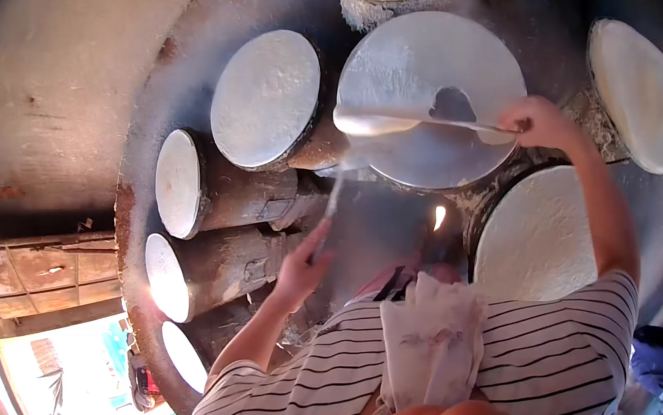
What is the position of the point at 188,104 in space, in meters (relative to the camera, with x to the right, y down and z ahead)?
(-0.599, -0.427, 0.908)

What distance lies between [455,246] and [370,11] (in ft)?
3.61

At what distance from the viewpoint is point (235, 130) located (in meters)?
0.63

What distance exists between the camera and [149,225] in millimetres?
998

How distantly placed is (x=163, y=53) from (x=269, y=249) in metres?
0.98

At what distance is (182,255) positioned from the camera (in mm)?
816

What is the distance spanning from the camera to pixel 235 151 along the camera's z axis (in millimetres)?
643

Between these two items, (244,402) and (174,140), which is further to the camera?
(174,140)

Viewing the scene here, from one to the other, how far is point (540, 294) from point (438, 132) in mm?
366

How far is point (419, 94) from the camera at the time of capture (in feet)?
1.40

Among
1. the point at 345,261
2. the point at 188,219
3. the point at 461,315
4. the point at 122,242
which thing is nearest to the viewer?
the point at 461,315

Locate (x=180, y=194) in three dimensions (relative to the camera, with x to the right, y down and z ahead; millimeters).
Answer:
(-495, -42, 752)

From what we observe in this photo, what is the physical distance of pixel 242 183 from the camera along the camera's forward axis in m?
0.85

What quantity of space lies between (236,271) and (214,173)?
47.2 centimetres

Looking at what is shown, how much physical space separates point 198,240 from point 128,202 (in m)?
0.41

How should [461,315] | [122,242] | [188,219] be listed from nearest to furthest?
[461,315]
[188,219]
[122,242]

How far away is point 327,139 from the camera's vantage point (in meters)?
0.67

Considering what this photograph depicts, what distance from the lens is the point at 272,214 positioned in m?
1.07

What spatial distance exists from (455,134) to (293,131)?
34.1cm

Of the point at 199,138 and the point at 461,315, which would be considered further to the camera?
the point at 199,138

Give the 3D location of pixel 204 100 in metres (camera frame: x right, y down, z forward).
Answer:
(-0.540, -0.451, 0.945)

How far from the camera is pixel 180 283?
0.81 m
